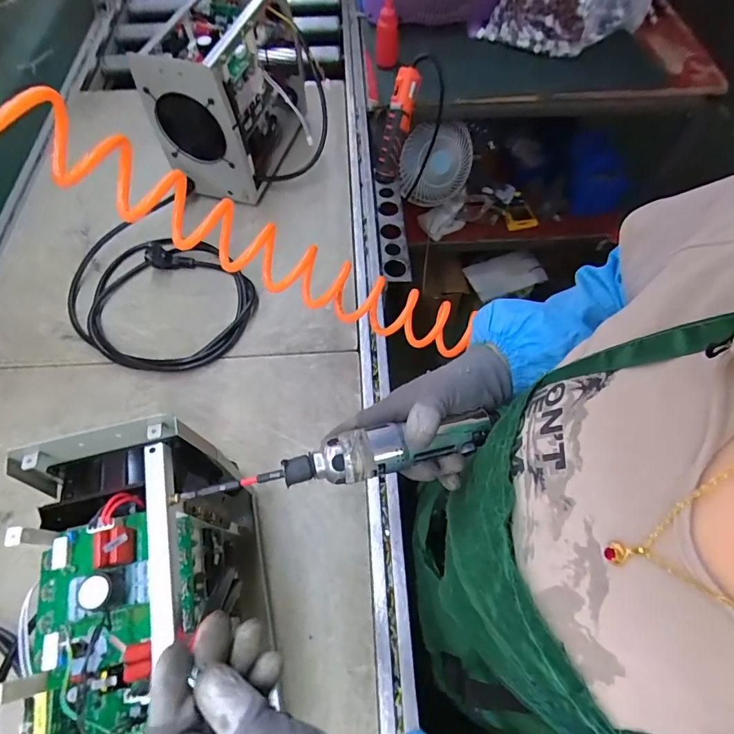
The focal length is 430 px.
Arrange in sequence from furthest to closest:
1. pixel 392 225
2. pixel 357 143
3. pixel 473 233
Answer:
pixel 473 233
pixel 357 143
pixel 392 225

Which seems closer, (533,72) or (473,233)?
(533,72)

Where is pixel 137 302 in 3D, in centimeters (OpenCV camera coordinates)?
(-37.1, -10.4, 70.0)

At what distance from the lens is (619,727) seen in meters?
0.195

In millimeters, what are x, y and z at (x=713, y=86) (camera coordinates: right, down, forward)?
(729, -591, 912)

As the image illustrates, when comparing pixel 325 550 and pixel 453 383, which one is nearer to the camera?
pixel 453 383

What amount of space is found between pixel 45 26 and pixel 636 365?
160.1cm

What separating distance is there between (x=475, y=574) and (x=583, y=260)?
1.293 meters

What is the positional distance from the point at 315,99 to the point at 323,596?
3.057 feet

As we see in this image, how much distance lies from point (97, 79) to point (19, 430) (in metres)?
1.013

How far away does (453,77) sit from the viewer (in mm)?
863

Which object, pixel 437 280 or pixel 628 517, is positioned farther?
pixel 437 280

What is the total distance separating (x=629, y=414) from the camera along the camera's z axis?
0.755 feet

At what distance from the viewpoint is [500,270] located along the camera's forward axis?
4.718 ft

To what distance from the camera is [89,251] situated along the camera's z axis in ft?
2.515

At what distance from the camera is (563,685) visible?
0.215 metres

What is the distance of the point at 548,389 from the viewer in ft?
0.943

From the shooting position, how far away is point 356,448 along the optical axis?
0.346 meters

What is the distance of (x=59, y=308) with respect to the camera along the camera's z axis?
696 mm

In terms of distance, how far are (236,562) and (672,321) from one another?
47.5 cm

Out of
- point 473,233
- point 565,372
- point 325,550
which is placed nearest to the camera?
point 565,372

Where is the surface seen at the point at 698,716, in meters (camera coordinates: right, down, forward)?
(0.130, 0.137, 0.170)

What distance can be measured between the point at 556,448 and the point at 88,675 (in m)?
0.357
